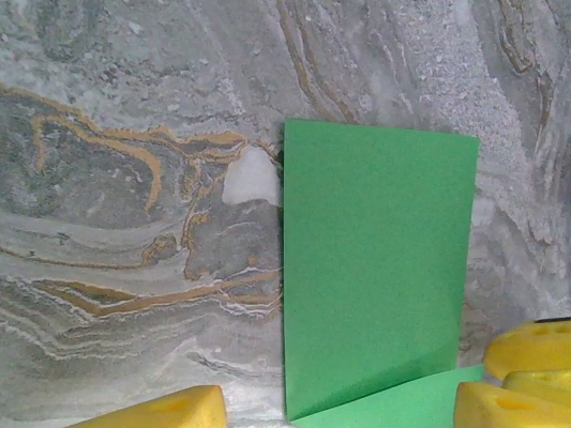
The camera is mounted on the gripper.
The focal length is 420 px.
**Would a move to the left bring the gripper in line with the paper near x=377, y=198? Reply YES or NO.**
NO

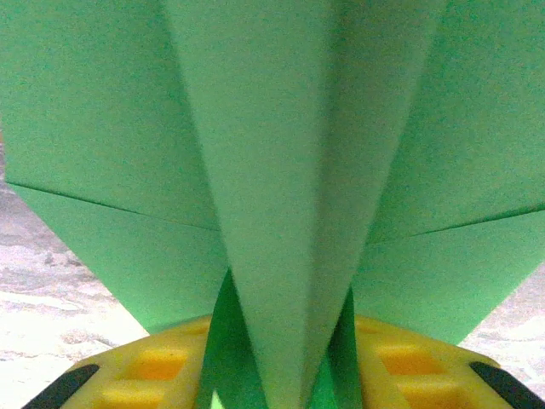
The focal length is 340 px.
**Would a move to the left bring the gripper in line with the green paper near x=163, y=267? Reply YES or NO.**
YES

